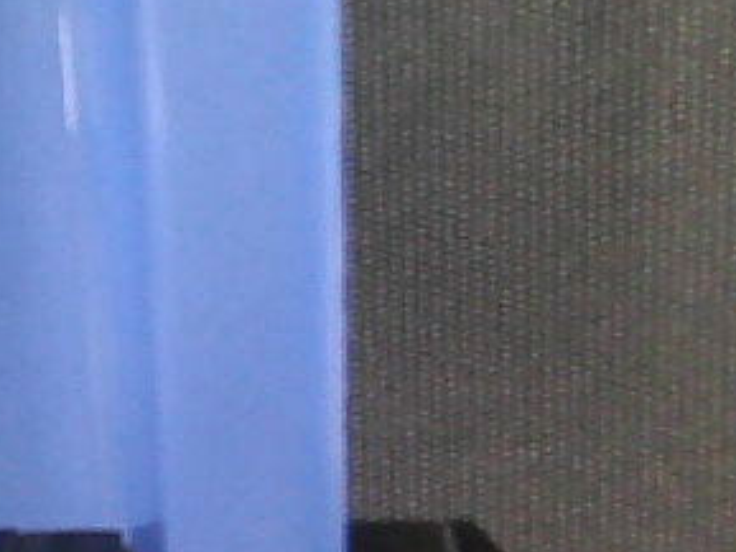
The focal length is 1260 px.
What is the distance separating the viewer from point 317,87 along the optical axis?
3.35 inches

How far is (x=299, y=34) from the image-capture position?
8.4 centimetres

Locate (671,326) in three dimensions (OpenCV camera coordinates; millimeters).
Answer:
(54, 9, 235)

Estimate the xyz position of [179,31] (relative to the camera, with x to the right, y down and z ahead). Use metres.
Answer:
(-0.012, -0.016, 0.083)

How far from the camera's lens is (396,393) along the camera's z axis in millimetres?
237

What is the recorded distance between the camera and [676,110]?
227mm

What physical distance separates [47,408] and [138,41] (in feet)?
0.237

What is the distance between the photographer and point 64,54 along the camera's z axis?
0.136 metres

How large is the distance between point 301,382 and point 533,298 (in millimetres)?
148

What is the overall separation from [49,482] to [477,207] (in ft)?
0.349

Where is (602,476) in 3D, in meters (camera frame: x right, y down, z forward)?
(0.043, 0.037, 0.240)

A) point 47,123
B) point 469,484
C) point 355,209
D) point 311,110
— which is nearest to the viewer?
point 311,110

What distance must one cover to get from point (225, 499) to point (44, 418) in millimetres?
62

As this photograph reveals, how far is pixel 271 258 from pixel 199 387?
0.44 inches

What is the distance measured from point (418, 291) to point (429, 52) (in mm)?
43

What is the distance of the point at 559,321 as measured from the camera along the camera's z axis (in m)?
0.235

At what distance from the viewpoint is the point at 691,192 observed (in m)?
0.230

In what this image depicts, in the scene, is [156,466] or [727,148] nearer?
[156,466]

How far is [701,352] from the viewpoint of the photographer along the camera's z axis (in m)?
0.237

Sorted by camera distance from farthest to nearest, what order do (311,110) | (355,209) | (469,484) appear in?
(469,484)
(355,209)
(311,110)

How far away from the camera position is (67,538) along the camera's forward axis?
4.07 inches

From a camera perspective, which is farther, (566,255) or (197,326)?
(566,255)

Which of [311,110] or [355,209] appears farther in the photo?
[355,209]
